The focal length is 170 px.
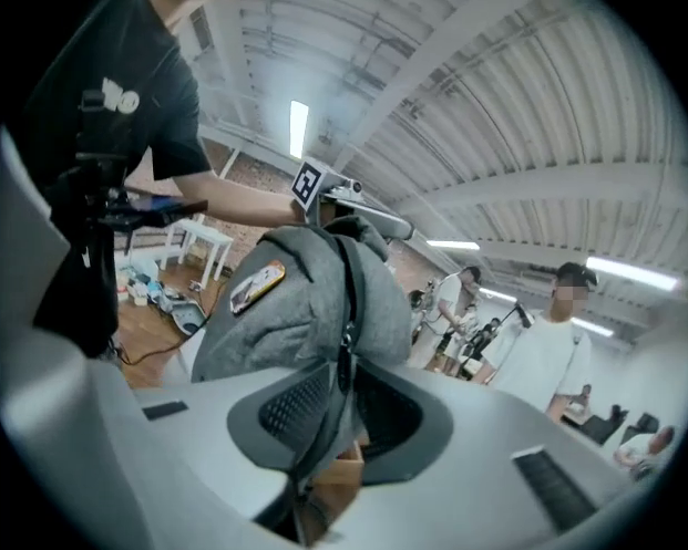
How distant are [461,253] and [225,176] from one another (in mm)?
5616

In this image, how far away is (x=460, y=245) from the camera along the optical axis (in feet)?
8.567

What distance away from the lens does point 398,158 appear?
2.168 m

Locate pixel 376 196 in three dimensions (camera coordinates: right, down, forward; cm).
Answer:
(73.8, -181.1, 358.5)

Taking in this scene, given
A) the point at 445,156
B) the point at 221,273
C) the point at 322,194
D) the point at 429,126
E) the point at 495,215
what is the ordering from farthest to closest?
the point at 221,273, the point at 495,215, the point at 445,156, the point at 429,126, the point at 322,194

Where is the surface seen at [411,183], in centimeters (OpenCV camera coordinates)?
(119.0, -162.2, 259.9)

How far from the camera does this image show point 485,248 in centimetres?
288.2

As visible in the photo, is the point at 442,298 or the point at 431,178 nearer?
the point at 442,298

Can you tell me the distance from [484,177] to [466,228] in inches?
62.03

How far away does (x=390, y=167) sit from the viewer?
245.8cm

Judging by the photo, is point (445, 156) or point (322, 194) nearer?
point (322, 194)

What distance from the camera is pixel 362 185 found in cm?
341.5

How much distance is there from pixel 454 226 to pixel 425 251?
112.6cm

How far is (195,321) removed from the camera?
1307 mm

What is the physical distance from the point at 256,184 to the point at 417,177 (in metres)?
2.988

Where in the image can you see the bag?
[301,312]

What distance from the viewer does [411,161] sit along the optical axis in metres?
2.082

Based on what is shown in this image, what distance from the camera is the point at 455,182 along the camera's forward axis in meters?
1.994
